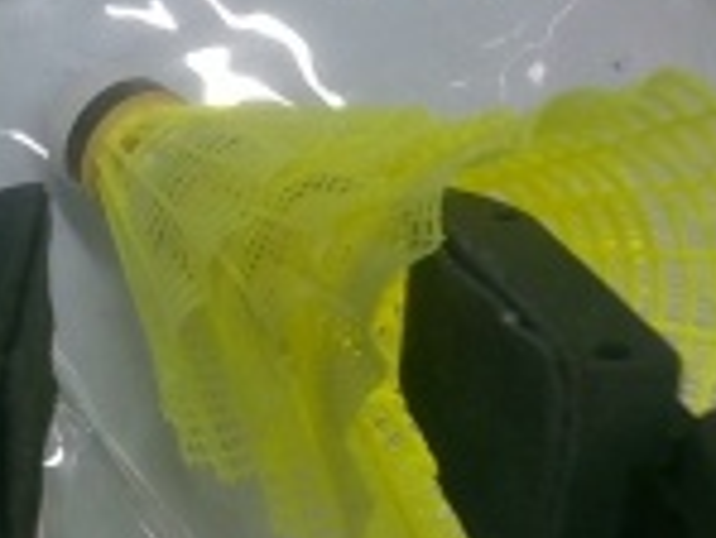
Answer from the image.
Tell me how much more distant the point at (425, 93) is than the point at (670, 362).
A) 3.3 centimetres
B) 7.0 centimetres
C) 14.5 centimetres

C

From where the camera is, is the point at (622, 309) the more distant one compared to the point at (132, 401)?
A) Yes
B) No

B

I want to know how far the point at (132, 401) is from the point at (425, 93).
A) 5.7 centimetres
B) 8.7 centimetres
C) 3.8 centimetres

B

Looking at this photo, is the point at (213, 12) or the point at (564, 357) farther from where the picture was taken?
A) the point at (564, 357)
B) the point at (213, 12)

B

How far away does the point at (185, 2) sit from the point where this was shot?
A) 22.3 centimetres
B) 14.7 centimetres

A

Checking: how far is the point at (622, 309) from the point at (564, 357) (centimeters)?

0.9 centimetres

